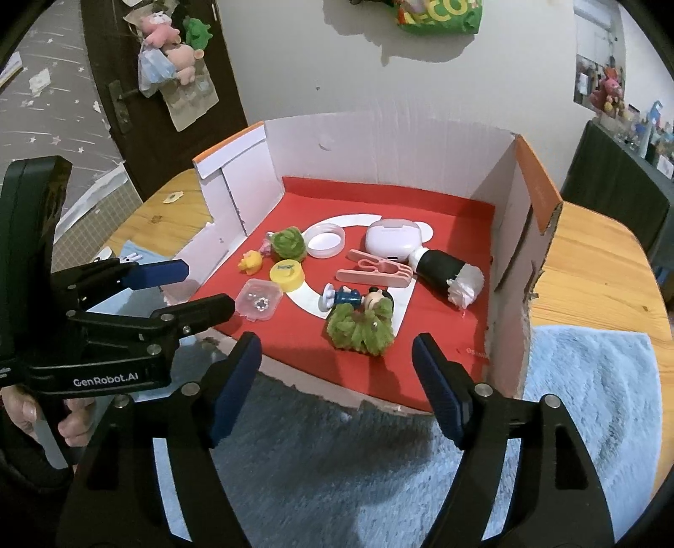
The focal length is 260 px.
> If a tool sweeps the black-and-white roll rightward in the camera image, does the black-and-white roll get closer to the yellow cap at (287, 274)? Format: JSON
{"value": "no"}
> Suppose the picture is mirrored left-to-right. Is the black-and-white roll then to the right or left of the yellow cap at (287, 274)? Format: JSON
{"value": "left"}
